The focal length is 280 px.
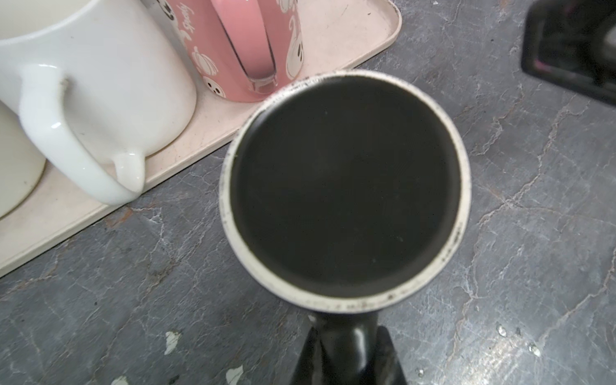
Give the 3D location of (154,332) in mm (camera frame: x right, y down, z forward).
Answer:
(-85, 74, 176)

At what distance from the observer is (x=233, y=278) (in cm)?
18.2

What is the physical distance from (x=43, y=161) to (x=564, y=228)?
358 millimetres

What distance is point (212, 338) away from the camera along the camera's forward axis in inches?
6.73

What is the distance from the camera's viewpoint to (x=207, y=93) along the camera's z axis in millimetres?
236

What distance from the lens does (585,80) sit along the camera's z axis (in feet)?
0.170

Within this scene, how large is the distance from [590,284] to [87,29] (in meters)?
0.312

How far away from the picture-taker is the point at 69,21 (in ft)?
0.458

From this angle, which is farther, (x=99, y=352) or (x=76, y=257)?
(x=76, y=257)

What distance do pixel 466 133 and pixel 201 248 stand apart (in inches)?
8.25

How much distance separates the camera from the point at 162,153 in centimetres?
21.7

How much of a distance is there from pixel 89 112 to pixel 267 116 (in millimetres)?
124

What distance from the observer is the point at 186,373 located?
166 millimetres

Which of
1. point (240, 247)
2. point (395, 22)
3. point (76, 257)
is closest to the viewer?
point (240, 247)

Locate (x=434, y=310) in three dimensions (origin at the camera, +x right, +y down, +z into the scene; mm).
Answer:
(78, 68, 161)

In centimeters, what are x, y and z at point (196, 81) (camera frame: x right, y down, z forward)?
(-8.9, -8.6, 24.1)

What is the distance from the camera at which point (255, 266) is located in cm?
7.8

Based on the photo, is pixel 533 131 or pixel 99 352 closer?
pixel 99 352

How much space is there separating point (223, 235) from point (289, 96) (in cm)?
12.1

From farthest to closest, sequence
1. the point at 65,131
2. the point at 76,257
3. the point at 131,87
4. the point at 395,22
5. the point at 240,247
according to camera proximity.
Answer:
the point at 395,22
the point at 76,257
the point at 131,87
the point at 65,131
the point at 240,247

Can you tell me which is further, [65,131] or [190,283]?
[190,283]

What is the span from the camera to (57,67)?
14.6cm

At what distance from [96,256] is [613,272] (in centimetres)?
33.5
